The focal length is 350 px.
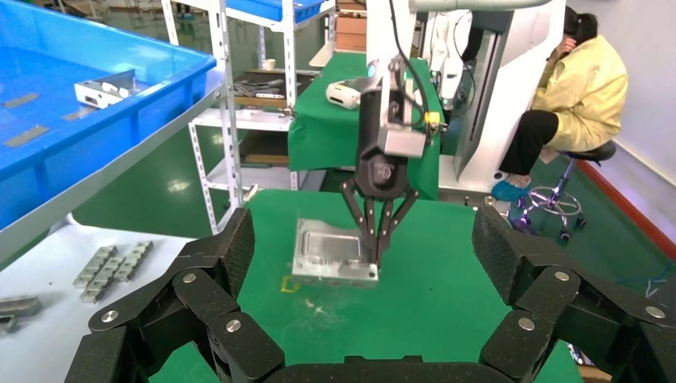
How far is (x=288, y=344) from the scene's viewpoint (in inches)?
17.48

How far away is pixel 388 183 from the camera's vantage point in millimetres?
405

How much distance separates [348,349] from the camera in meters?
0.444

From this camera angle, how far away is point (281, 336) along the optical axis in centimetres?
45.3

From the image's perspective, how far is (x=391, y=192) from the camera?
1.343 ft

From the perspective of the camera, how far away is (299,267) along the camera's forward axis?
0.510 m

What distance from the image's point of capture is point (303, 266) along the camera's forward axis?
0.511 m

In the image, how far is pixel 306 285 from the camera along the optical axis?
1.713ft
